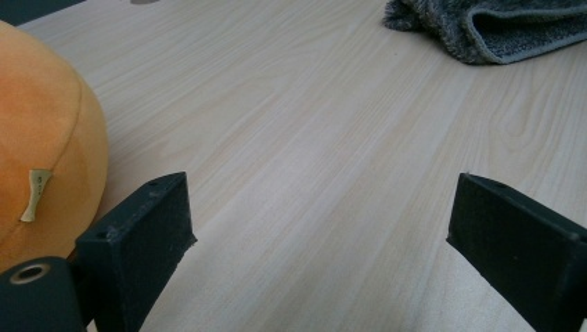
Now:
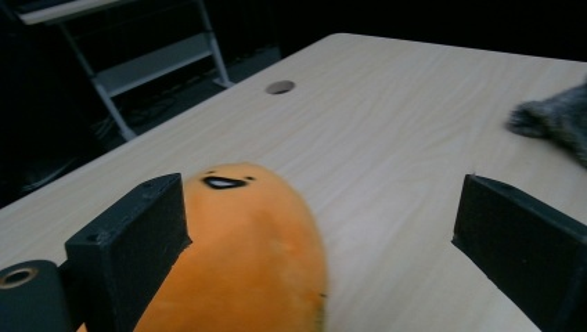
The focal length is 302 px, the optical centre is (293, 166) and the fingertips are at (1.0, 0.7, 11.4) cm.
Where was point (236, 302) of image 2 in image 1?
out of view
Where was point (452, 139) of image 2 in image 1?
[324, 36]
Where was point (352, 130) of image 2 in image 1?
[218, 34]
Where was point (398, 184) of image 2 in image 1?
[253, 81]
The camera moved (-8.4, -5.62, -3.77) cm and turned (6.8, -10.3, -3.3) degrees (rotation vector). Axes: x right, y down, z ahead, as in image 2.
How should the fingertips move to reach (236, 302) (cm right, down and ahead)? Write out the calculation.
Match in image 1: out of view, so can't triangulate
Estimated depth ≈ 13.4 cm
Right of the camera = (x - centre x) · depth / focal length = (236 - 293) · 13.4 / 302 = -2.5 cm
Down from the camera = (y - centre y) · depth / focal length = (302 - 166) · 13.4 / 302 = 6.0 cm
Offset = (right, down, depth) - fingertips = (-2.5, 6.0, 13.4) - (1.0, 0.7, 11.4) = (-3.5, 5.3, 2.0) cm
Between the fingers? no
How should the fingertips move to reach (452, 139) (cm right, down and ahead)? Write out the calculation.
Match in image 1: (324, 36)
Lens distortion: small
Without the rotation = (324, 36) rotated by (-6.8, 10.3, 3.3) degrees = (384, 76)
Parallax in x = 384 - 452 = -68 px
Pixels from centre = 384 - 293 = 91 px
Depth = (focal length · move right - pixels from centre · move ahead) / parallax = (302 · (-8.4) - 91 · (-3.77)) / (-68) = (-2536.8 - (-343.07)) / (-68) = -2193.73 / (-68) = 32.3 cm
Right of the camera = (x - centre x) · depth / focal length = (452 - 293) · 32.3 / 302 = 17.0 cm
Down from the camera = (y - centre y) · depth / focal length = (139 - 166) · 32.3 / 302 = -2.9 cm
Offset = (right, down, depth) - fingertips = (17.0, -2.9, 32.3) - (1.0, 0.7, 11.4) = (16.0, -3.6, 20.9) cm
Between the fingers? no
